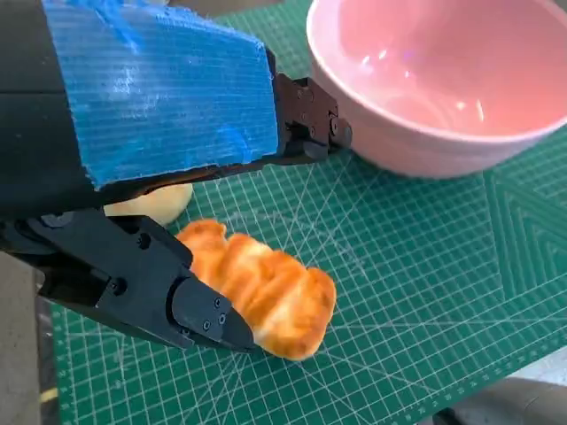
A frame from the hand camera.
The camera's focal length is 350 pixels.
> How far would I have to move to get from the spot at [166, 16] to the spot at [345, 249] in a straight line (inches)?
Approx. 8.7 inches.
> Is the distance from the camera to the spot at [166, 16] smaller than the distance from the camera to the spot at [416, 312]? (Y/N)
Y.
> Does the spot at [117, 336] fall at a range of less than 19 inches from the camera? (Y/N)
Y.
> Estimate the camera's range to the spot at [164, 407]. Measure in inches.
Approx. 8.2 inches.
